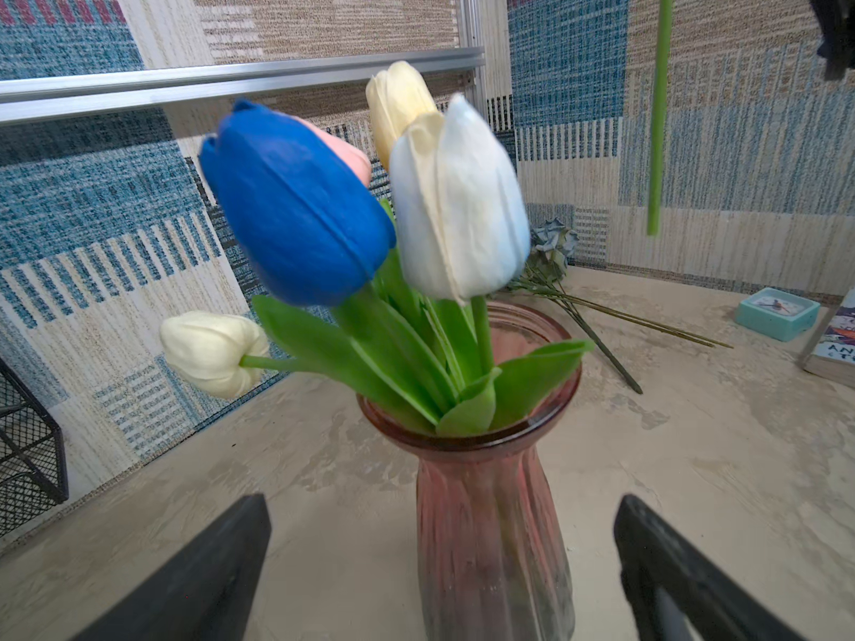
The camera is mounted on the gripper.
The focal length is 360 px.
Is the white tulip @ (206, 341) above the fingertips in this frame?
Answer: Yes.
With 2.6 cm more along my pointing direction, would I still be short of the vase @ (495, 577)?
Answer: Yes.
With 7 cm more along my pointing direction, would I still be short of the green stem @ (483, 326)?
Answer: No.
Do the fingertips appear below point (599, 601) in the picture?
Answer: No.
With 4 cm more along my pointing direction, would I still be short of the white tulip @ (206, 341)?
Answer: Yes.
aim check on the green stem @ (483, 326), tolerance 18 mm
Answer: No.
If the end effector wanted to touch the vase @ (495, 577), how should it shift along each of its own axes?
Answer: Measured from the fingertips in the gripper's own frame, the vase @ (495, 577) lies 3.0 cm right, 10.5 cm down and 4.2 cm forward.
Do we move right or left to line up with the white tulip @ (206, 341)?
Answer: That's left.
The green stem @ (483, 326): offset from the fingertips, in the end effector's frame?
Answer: The fingertips will meet the green stem @ (483, 326) after a gripper-frame move of 1.6 cm right, 3.3 cm up and 3.6 cm forward.
